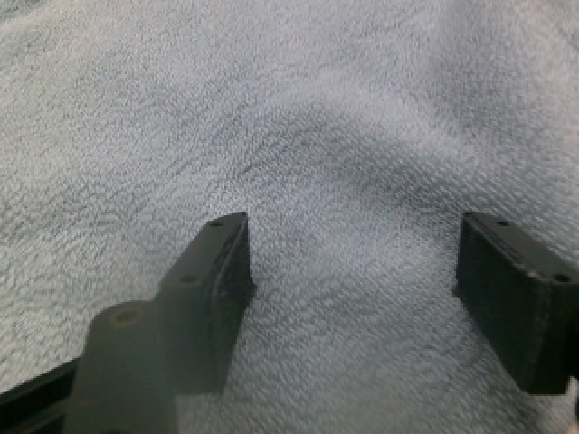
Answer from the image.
How far does the point at [353, 281] lie from the point of view of this shot? No need to be exact. Spell it out.
Answer: twelve centimetres
How far does the point at [218, 266] lie from the point of view of this shot? No need to be exact. Spell it out.
Answer: eight centimetres
How far does the point at [42, 228] lie from the point of view of this shot? No need to be exact. Spell it out.
Answer: fourteen centimetres
How far does the point at [337, 344] lie from the point of view of this shot? No need to be exact. Spell it out.
Answer: eleven centimetres
How far does the point at [246, 241] lie from the point of view of this shot? No need to be exact. Spell it out.
Answer: ten centimetres
How far does the point at [541, 122] lie from the point of view of this shot? No need to be exact. Spell it out.
Answer: thirteen centimetres
Can you tell how far the point at [53, 353] is from the camera? No need to be exact. Spell it out.
Answer: ten centimetres
Measure how far the point at [246, 241] and the point at [42, 228] are from each other. No need to be exact. Spell it out.
Answer: nine centimetres
